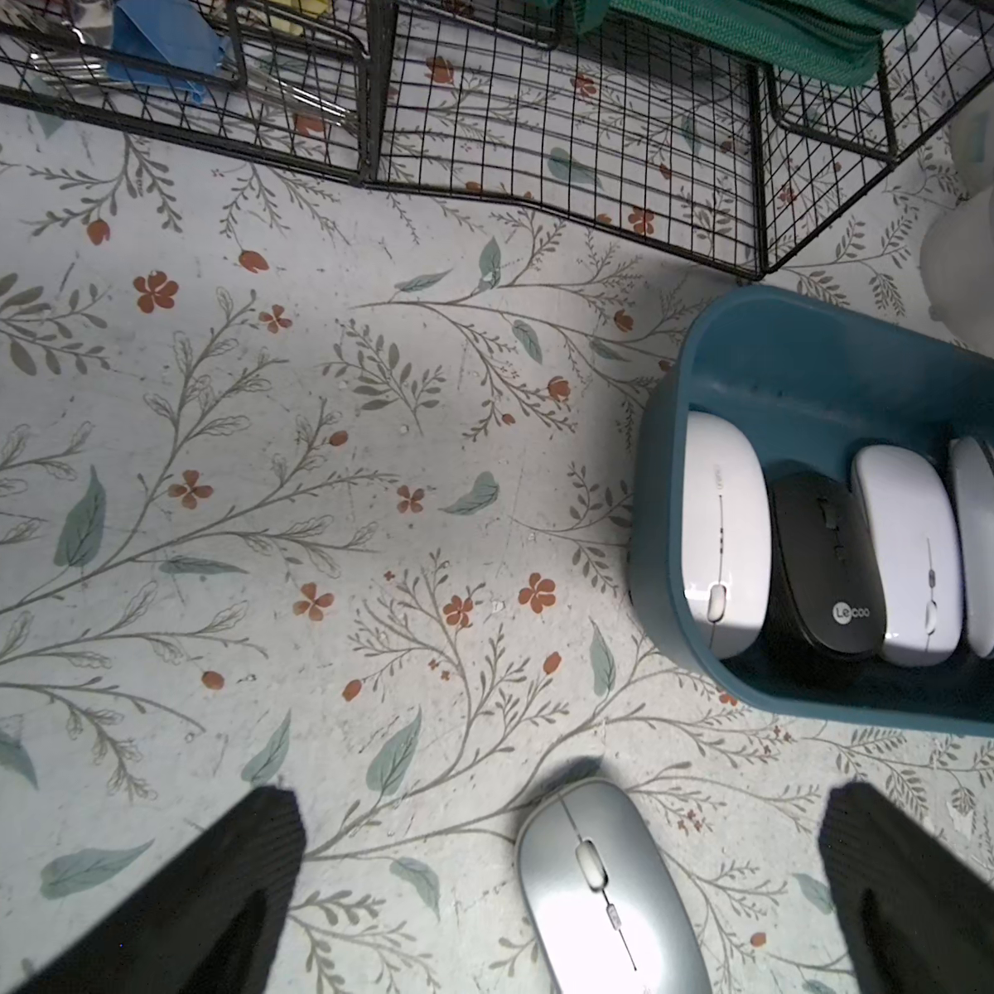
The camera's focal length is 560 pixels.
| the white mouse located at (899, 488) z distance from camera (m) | 0.293 |
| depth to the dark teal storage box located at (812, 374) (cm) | 28.5 |
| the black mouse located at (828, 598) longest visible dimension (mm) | 84 |
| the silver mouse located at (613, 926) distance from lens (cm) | 20.9 |
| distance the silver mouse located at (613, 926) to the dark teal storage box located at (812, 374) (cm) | 24.8 |
